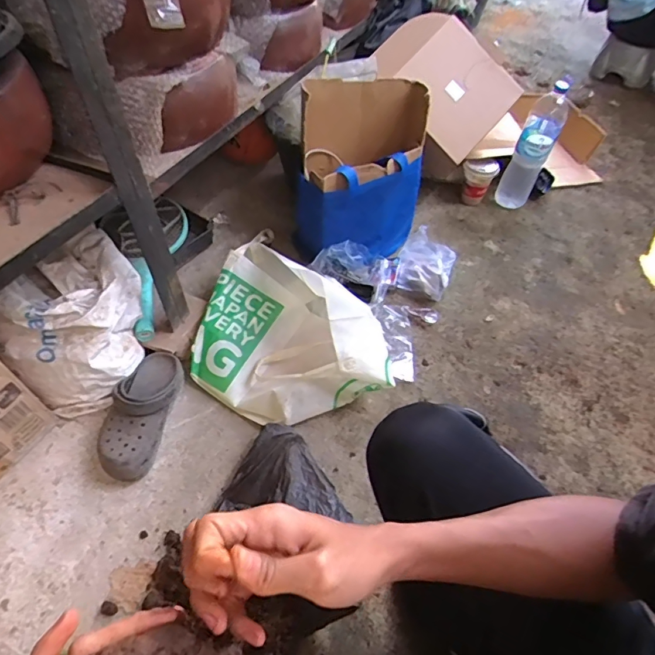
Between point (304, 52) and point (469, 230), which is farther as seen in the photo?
point (469, 230)

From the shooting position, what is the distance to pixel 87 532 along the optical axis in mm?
731

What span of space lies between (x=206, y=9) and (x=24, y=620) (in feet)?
3.252

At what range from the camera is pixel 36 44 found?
0.666m

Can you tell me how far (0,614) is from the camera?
0.666 meters

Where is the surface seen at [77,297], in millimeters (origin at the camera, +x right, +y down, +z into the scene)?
(-422, -51, 774)

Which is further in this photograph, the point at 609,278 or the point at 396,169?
the point at 609,278

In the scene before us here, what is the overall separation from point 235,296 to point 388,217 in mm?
392

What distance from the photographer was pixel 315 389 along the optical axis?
0.842m

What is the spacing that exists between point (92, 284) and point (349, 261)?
0.525m

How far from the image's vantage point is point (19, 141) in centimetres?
65.1

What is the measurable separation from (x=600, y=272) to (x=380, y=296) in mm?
592

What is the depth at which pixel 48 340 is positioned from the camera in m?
0.777

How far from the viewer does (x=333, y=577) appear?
9.98 inches

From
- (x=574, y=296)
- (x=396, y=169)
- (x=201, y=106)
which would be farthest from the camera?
(x=574, y=296)

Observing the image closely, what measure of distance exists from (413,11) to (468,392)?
113.7 cm

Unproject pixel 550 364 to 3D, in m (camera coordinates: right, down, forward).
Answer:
(0.472, 0.078, 0.971)

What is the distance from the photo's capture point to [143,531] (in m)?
0.737

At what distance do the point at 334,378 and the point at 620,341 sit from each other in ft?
2.231

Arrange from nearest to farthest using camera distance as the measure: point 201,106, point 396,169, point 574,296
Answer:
point 201,106, point 396,169, point 574,296

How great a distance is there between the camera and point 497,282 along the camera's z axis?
110.3 centimetres

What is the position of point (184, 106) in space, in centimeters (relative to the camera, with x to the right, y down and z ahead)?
(-24.8, -38.4, 79.5)

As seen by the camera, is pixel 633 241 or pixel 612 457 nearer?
pixel 612 457
